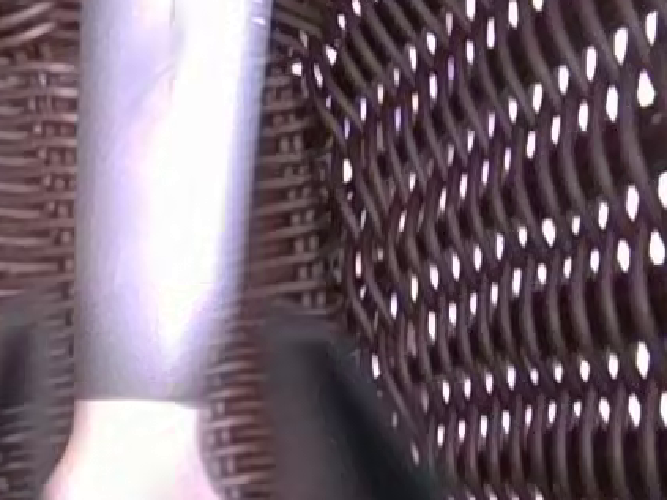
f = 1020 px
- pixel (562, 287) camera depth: 7 inches.
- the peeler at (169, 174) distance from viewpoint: 4 inches.
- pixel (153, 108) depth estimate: 4 inches.
